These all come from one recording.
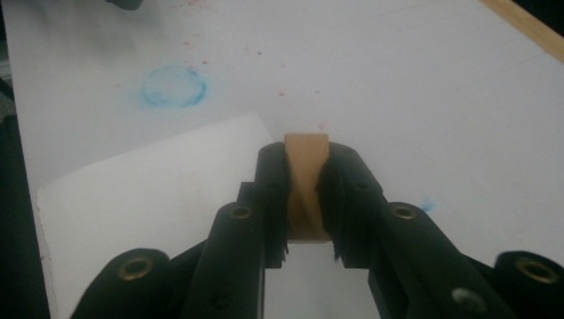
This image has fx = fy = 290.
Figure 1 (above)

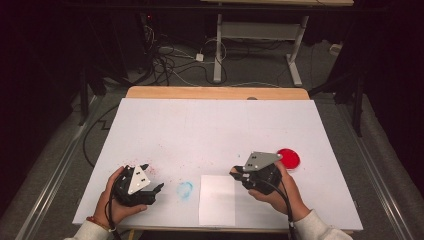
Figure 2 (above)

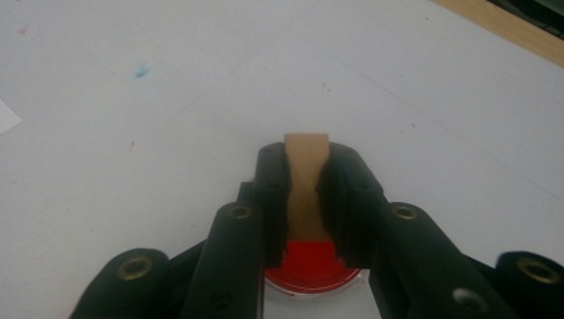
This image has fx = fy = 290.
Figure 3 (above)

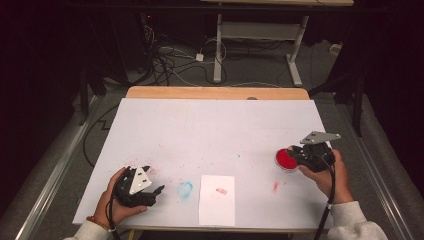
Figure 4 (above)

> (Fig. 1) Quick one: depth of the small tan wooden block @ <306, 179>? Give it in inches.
3.9
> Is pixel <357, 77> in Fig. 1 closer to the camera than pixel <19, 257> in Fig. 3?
nope
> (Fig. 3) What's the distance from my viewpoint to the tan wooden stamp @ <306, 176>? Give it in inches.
3.9
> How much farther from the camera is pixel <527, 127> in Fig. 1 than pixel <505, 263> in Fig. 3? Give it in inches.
7.7
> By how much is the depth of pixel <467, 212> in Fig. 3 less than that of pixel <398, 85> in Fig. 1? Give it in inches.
2.7
